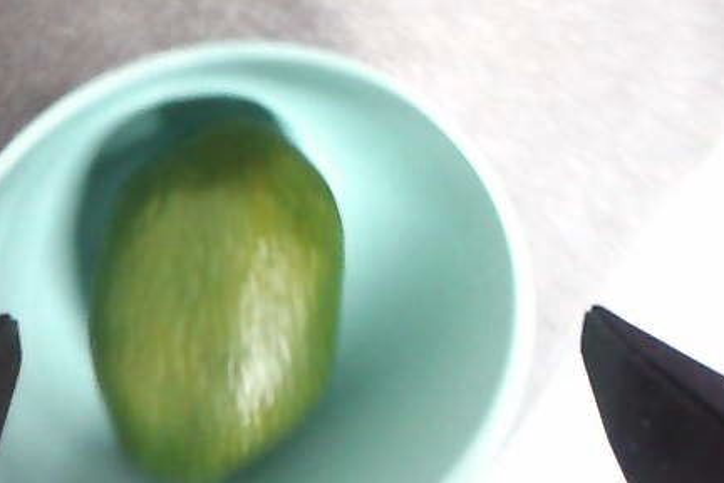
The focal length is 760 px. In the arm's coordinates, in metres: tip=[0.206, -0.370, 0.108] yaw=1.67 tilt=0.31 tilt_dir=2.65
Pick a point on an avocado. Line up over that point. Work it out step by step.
Avocado: pixel (217, 297)
Spot straight below the gripper: (277, 271)
Error right in the picture: about -0.013 m
Error up in the picture: about -0.005 m
Picture right, in the arm's axes = (cos(yaw), sin(yaw)) = (cos(1.67), sin(1.67)) = (-0.099, 0.995)
Picture up, in the arm's axes = (-sin(yaw), cos(yaw)) = (-0.995, -0.099)
Move = error right * picture right + error up * picture up = -0.013 * (-0.099, 0.995) + (-0.005) * (-0.995, -0.099) = (0.006, -0.012) m
Goal = tip + move = (0.206, -0.370) + (0.006, -0.012) = (0.212, -0.382) m
Length of the move = sqrt(0.006^2 + (-0.012)^2) = 0.013 m
Already lined up (within 0.02 m)? 0.013 < 0.02, so yes
